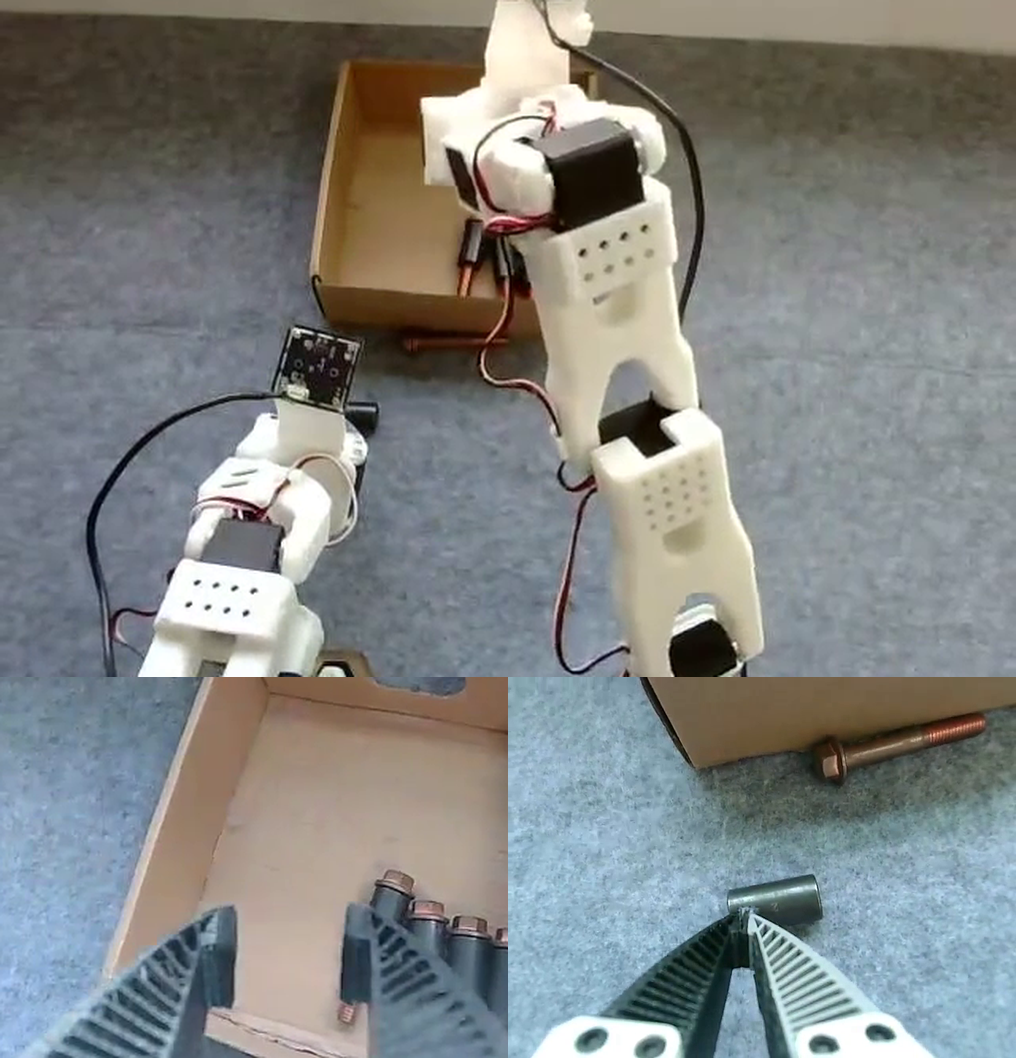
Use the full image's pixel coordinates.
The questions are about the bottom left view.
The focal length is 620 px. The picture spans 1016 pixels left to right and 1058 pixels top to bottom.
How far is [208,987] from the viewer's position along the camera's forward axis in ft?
0.390

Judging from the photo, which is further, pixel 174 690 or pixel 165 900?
pixel 174 690

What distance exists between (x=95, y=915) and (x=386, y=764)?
0.186m

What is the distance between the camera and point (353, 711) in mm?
349

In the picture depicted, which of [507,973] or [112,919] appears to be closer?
[507,973]

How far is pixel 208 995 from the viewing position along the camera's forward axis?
119 millimetres

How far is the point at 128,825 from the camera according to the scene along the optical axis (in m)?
0.381

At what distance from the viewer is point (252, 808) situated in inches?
13.89

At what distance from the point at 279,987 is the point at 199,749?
12.7 centimetres

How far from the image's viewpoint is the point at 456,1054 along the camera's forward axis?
8.8 cm

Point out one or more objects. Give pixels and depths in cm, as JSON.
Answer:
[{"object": "cardboard box", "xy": [201, 815], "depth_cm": 32.6}]

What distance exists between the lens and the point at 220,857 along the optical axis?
1.148 ft

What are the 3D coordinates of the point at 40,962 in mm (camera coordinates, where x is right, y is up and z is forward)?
(-119, -53, 374)

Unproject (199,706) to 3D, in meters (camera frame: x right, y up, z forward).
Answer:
(-0.027, 0.078, 0.300)

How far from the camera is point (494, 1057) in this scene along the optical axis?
0.284 feet

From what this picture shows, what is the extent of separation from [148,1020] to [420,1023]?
0.042 metres

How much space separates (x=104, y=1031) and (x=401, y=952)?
0.051m

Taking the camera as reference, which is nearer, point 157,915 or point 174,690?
point 157,915
